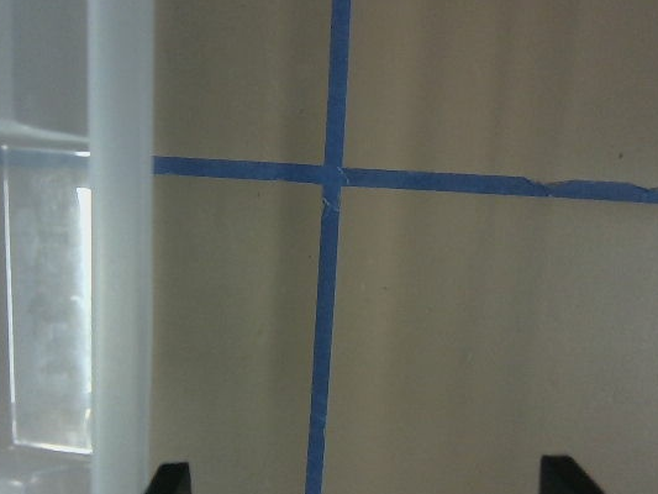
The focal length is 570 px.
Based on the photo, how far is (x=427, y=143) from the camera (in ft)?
1.007

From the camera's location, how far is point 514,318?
31.8 centimetres

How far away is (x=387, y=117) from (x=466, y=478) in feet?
0.695

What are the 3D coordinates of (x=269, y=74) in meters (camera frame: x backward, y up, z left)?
(-0.307, 0.091, 0.031)

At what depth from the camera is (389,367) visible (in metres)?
0.327

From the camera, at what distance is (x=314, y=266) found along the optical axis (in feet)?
1.054

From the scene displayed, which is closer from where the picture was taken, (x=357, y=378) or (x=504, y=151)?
(x=504, y=151)

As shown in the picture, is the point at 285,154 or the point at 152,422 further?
the point at 152,422

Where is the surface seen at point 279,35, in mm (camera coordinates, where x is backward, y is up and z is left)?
(-304, 111, 26)

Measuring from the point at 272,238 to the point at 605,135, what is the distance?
0.602ft

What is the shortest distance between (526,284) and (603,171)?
0.232 feet

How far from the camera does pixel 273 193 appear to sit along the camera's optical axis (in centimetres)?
31.7

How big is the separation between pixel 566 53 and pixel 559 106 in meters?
0.026

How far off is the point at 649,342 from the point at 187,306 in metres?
0.259

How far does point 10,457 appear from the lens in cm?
15.6

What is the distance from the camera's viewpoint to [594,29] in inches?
11.54

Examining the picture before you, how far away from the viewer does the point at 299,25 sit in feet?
0.992

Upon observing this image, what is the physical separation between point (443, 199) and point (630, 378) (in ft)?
0.475

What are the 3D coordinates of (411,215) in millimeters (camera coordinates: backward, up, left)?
(-313, 17, -45)

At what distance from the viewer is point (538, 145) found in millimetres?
303
